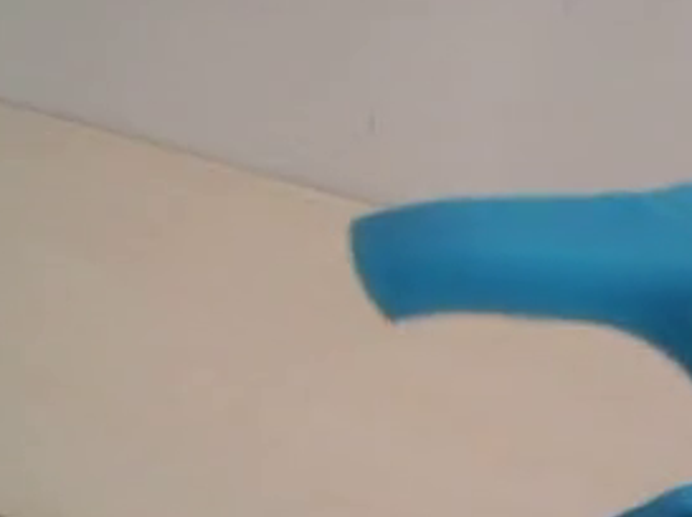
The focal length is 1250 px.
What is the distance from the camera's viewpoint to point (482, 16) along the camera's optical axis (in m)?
0.568

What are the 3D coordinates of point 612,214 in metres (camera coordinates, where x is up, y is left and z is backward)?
(0.004, -0.024, -0.110)

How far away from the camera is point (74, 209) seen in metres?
0.638

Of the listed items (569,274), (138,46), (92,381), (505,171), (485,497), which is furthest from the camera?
(138,46)

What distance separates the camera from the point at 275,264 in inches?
23.59

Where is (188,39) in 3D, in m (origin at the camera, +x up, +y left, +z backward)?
(0.113, 0.081, -0.653)

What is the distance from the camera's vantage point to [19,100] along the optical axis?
73.2 cm

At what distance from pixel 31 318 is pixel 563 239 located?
1.565 feet

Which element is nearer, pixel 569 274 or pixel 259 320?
pixel 569 274

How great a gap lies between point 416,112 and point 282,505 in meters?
0.228

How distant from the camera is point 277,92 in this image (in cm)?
64.4

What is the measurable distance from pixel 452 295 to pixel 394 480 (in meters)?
0.376

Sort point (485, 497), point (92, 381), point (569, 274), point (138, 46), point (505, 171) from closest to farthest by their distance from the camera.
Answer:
point (569, 274), point (485, 497), point (92, 381), point (505, 171), point (138, 46)

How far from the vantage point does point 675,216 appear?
10.9cm

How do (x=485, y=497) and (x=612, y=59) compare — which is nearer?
(x=485, y=497)

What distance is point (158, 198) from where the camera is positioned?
0.648 m

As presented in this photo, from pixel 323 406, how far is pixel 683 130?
0.664 feet

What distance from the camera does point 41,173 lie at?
66.6 cm

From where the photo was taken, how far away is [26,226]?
0.620 meters

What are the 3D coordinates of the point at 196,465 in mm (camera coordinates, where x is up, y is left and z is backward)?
(-78, 56, -479)

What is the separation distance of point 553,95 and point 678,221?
473 mm

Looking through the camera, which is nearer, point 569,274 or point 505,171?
point 569,274

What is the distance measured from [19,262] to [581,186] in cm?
26.6
